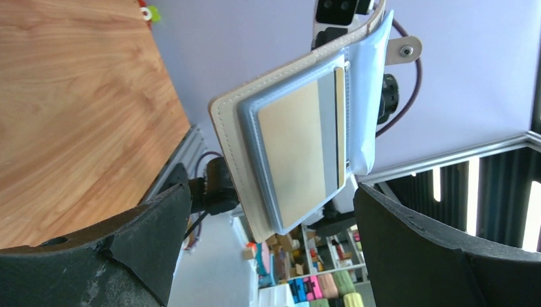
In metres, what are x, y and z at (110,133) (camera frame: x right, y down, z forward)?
(-0.229, -0.029, 0.402)

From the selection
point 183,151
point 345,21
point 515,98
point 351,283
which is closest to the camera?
point 345,21

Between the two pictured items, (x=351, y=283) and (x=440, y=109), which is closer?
(x=440, y=109)

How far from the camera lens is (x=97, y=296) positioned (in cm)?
7.0

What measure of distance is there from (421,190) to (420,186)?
2.60 inches

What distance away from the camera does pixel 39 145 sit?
0.285 m

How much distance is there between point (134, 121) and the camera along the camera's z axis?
0.471 m

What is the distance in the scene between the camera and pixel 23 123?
0.904 ft

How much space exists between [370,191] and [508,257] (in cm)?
7.0

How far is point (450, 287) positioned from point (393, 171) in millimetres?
838

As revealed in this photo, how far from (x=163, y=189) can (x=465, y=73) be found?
0.791 meters

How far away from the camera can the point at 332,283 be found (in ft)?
13.050

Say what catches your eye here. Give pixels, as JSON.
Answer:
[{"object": "thin tan-gold credit cards", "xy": [297, 153]}]

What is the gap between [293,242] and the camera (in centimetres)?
476.7

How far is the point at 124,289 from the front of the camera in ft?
0.270

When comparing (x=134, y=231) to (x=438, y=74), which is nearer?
(x=134, y=231)

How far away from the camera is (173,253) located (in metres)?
0.123

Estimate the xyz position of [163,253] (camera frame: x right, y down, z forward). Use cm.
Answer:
(-4.2, 4.0, 11.1)
